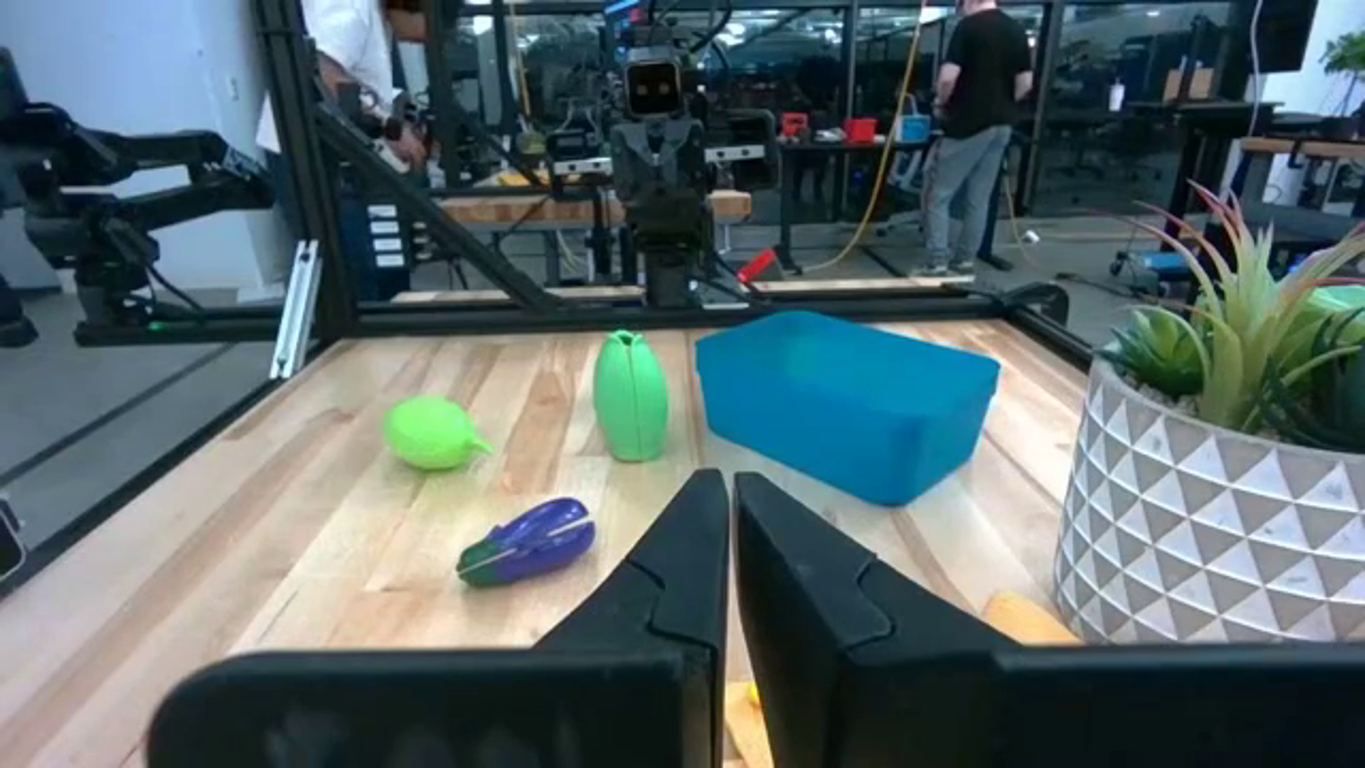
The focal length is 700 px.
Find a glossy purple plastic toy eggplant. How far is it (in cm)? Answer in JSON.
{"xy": [527, 547], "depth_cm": 36.1}
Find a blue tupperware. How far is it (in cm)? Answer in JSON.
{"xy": [856, 402], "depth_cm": 42.0}
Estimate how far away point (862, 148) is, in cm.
419.7
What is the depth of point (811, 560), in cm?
7.8
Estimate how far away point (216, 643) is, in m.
0.33
